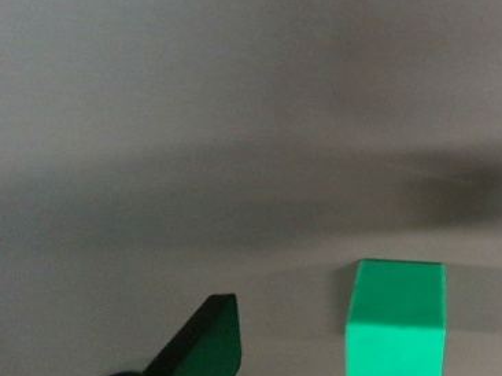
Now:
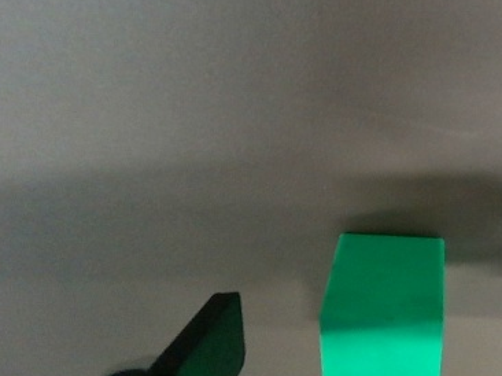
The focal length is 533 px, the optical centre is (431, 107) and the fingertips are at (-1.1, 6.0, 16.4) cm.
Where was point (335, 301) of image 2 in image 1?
[355, 314]
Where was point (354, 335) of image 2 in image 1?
[370, 343]
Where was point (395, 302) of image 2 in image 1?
[405, 314]
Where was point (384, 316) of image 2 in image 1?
[397, 325]
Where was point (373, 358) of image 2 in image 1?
[387, 360]
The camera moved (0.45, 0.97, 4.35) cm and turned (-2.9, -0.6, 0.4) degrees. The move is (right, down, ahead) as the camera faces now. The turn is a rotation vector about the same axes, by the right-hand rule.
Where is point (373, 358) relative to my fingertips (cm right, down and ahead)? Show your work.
Same point in image 1: (387, 360)
Lens distortion: small
Without the rotation = (387, 360) rotated by (2.9, 0.6, -0.4) degrees = (395, 328)
Parallax in y = 328 − 358 = -30 px
Pixels from centre = 328 − 107 = 221 px
Depth = (focal length × move down − pixels from centre × move ahead) / parallax = (533 × 0.97 − 221 × 4.35) / (-30) = (517.01 − 961.35) / (-30) = -444.34 / (-30) = 14.8 cm
Right of the camera = (x − centre x) × depth / focal length = (373 − 431) × 14.8 / 533 = -1.6 cm
Down from the camera = (y − centre y) × depth / focal length = (358 − 107) × 14.8 / 533 = 7.0 cm
From the fingertips = (right, down, depth) − fingertips = (-1.6, 7.0, 14.8) − (-1.1, 6.0, 16.4) = (-0.5, 1.0, -1.6) cm
Is that point where the fingertips would close? yes
